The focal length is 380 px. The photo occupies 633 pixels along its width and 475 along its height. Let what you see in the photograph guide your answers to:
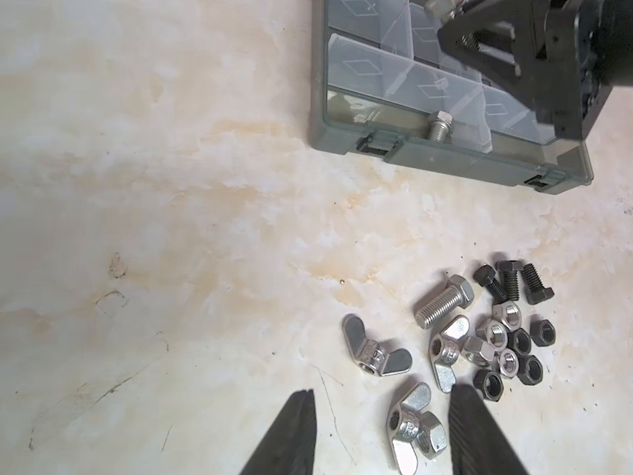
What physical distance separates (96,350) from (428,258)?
235mm

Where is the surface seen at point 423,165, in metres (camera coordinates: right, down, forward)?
(0.097, -0.062, 0.323)

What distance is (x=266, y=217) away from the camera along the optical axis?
0.935 feet

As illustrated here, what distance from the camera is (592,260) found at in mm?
382

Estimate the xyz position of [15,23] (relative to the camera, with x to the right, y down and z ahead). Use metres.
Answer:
(-0.191, -0.131, 0.267)

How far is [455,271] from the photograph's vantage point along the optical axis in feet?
1.06

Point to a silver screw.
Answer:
(448,0)

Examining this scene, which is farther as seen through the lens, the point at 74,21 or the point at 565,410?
the point at 565,410

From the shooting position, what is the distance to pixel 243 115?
299mm

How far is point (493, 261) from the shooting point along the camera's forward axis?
0.34 metres

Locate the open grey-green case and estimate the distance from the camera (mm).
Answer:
[448, 155], 300 mm

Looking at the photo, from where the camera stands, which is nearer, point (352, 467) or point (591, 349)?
point (352, 467)

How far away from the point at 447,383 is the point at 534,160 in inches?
10.19

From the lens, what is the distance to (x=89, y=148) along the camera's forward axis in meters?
0.26

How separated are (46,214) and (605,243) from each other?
0.52 metres

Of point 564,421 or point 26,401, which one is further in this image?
point 564,421

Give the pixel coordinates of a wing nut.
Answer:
(409, 429)

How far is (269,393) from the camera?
0.849 feet

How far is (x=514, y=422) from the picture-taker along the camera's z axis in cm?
30.5
